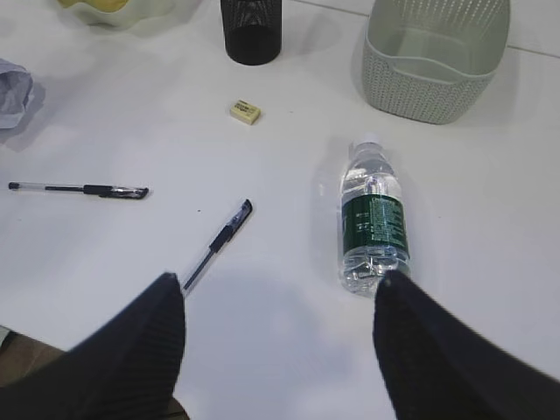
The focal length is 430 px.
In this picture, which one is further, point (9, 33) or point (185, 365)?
point (9, 33)

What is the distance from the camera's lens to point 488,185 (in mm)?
486

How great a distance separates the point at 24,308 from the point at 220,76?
35.5 centimetres

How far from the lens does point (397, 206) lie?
0.409 meters

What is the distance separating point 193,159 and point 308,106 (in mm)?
163

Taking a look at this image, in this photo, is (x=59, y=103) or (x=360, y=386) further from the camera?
(x=59, y=103)

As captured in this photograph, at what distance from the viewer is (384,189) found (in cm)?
41.4

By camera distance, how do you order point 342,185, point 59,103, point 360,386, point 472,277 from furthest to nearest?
point 59,103
point 342,185
point 472,277
point 360,386

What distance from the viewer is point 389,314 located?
0.105m

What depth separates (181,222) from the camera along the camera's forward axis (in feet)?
1.494

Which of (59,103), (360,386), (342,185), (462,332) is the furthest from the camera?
(59,103)

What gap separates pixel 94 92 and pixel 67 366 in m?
0.554

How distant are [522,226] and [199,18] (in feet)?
1.697

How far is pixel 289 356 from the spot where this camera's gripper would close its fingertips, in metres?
0.288

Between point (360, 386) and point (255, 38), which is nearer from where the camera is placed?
point (360, 386)

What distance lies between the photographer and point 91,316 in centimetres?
40.2

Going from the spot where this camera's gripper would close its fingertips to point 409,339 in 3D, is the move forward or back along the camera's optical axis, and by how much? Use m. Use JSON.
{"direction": "back", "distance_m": 0.028}

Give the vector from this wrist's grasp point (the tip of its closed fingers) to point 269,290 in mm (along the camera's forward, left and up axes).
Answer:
(295, 10, -68)

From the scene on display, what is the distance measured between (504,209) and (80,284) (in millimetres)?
444

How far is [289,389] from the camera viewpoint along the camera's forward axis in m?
0.369

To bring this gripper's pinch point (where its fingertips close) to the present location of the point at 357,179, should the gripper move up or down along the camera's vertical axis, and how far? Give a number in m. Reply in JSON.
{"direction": "up", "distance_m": 0.039}

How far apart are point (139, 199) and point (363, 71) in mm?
302

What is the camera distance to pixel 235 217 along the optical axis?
1.477 feet

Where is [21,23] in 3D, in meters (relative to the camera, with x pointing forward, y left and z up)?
(0.641, 0.385, 0.252)

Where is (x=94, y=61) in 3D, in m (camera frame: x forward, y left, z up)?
(0.595, 0.257, 0.181)

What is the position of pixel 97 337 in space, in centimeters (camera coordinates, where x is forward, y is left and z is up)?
(8.4, 3.6, -2.8)

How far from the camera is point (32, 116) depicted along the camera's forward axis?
53.7cm
